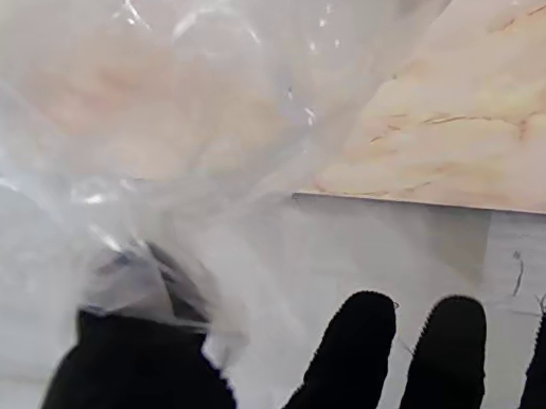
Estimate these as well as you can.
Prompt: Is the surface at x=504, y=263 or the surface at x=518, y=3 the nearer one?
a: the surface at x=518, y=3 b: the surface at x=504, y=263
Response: a: the surface at x=518, y=3

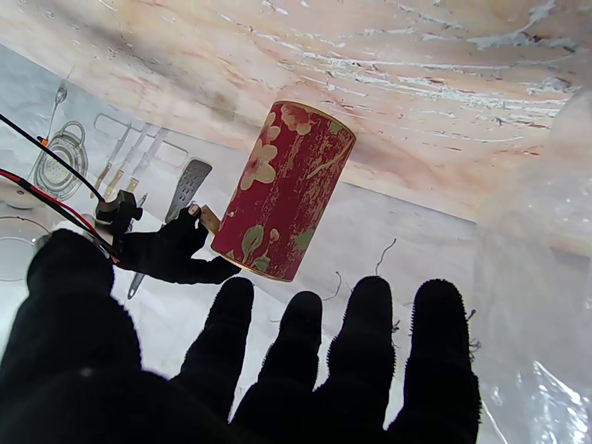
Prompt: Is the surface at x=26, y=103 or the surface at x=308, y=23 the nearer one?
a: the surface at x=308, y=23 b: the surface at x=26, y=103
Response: a: the surface at x=308, y=23

